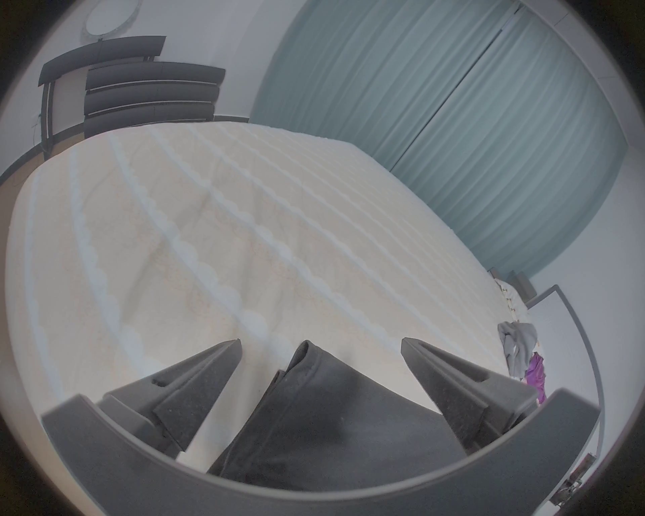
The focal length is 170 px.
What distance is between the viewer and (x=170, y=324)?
0.306 feet

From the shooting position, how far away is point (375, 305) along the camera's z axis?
0.673ft

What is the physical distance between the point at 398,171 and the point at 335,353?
4.952ft

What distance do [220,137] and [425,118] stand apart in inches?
56.71

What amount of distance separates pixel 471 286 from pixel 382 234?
0.464m

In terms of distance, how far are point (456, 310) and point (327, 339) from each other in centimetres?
33.5

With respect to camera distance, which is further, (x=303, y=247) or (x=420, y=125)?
(x=420, y=125)

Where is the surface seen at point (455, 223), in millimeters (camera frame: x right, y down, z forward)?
(1129, -290, 1233)

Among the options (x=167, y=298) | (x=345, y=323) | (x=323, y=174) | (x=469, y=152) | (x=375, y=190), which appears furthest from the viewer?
(x=469, y=152)

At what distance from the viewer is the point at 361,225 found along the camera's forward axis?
12.44 inches

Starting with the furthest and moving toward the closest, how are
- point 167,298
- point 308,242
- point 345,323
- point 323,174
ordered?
point 323,174
point 308,242
point 345,323
point 167,298

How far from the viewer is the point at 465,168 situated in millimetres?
1000

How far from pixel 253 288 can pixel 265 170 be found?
0.227 metres

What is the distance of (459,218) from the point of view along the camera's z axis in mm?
1198

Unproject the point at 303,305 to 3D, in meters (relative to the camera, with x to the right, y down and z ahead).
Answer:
(-0.017, 0.044, 0.160)

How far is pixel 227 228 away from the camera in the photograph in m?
0.167

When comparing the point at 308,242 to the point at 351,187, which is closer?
the point at 308,242

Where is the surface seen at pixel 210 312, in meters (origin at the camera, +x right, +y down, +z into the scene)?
(-0.083, 0.041, 0.115)

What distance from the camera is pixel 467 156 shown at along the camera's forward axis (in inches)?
37.44

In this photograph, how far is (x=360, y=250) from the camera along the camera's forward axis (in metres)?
0.262

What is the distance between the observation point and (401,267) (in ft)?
0.973

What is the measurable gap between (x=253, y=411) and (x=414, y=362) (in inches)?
4.15

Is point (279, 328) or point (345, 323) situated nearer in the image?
point (279, 328)
